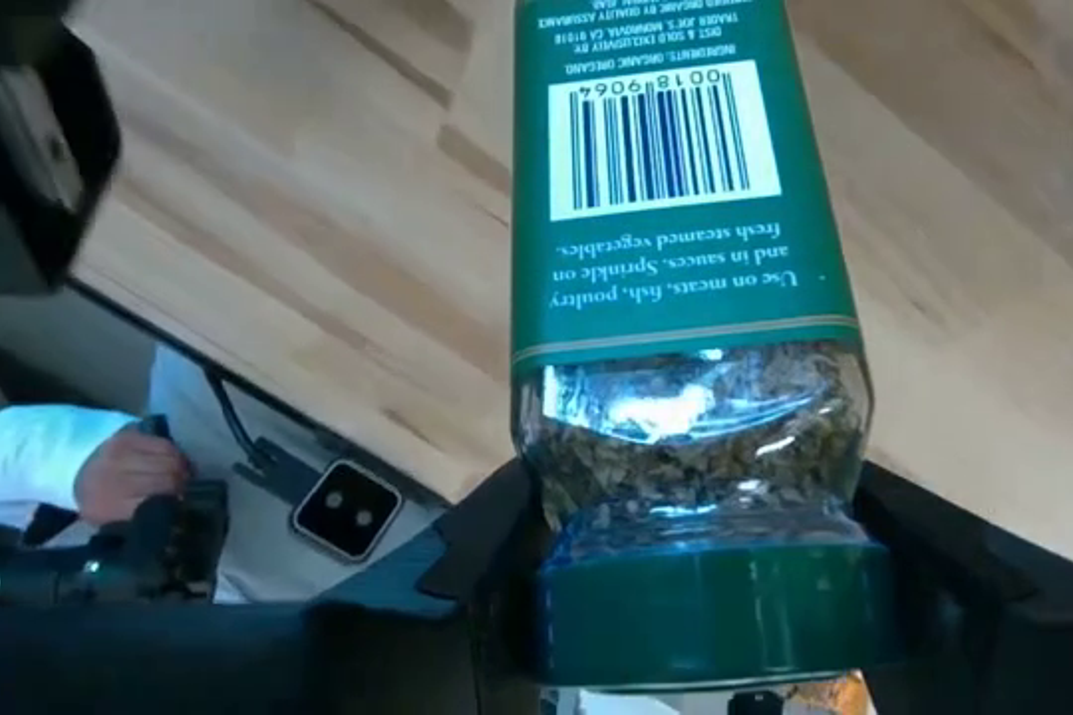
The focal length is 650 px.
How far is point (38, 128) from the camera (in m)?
0.13
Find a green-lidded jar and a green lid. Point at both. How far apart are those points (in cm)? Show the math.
Green-lidded jar: pixel (688, 366), depth ≈ 7.6 cm
Green lid: pixel (736, 616), depth ≈ 6.3 cm
Gap across the image ≈ 2.4 cm
Depth gap = 7.6 - 6.3 = 1.3 cm
Straight-line distance = √(gap across the image² + depth gap²) = √(2.4² + 1.3²) = 2.7 cm
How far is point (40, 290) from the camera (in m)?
0.13
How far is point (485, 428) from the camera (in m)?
0.30
